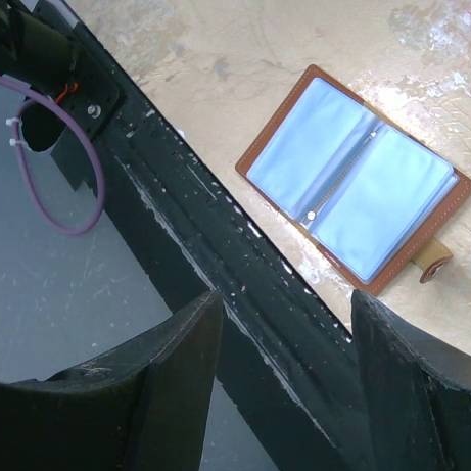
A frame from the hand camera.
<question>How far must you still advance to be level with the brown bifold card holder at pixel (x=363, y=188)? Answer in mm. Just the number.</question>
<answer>131</answer>
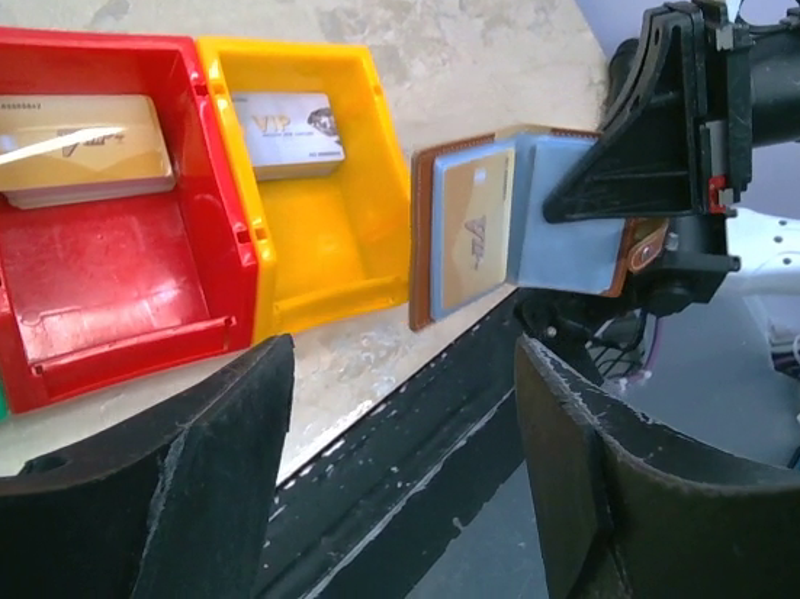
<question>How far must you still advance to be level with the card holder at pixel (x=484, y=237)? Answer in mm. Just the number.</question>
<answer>138</answer>
